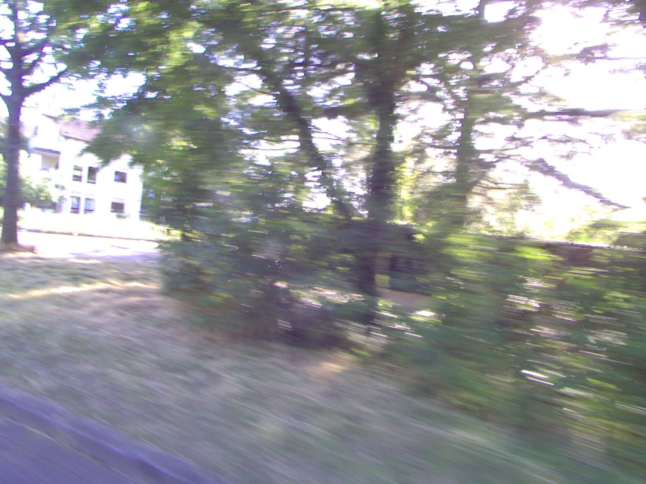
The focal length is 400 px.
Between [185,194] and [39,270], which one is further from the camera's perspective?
[39,270]

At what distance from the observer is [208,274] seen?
474 cm

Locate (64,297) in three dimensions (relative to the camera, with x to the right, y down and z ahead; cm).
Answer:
(-383, 80, 585)

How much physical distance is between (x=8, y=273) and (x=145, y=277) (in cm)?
241

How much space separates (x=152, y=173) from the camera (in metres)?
6.49

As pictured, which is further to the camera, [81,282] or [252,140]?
[81,282]

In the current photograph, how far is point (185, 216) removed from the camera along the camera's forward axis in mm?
5791

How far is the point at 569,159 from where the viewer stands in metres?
2.96

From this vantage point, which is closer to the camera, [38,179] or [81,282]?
[81,282]

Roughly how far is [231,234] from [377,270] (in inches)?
102

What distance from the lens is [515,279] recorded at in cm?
368

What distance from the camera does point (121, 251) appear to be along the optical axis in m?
15.2

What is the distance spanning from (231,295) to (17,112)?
886 centimetres

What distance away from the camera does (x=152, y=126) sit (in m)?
6.73

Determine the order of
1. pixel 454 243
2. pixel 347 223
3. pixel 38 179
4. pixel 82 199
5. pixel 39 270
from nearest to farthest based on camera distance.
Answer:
pixel 454 243 < pixel 347 223 < pixel 39 270 < pixel 38 179 < pixel 82 199

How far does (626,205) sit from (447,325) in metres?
10.1

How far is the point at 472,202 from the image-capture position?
10.5 feet

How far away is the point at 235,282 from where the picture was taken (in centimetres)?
405

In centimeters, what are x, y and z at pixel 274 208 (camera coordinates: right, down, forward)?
(-58, -39, 482)

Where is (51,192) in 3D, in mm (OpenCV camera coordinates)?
(-20145, -3537, 29415)

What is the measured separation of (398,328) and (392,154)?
270 centimetres

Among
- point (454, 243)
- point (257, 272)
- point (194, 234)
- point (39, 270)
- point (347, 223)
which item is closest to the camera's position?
point (454, 243)

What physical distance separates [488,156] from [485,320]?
3.88 feet
